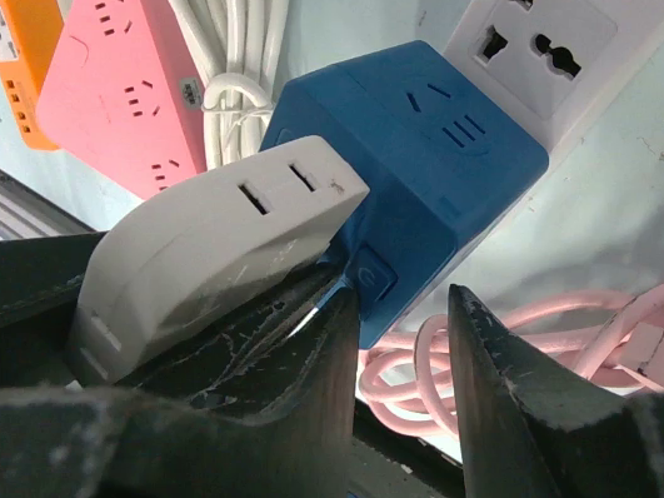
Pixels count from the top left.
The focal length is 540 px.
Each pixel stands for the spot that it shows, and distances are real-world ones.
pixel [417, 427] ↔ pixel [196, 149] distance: 182 mm.
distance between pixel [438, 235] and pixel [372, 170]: 22 mm.
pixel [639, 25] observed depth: 128 mm.
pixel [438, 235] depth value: 122 mm.
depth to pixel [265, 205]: 101 mm.
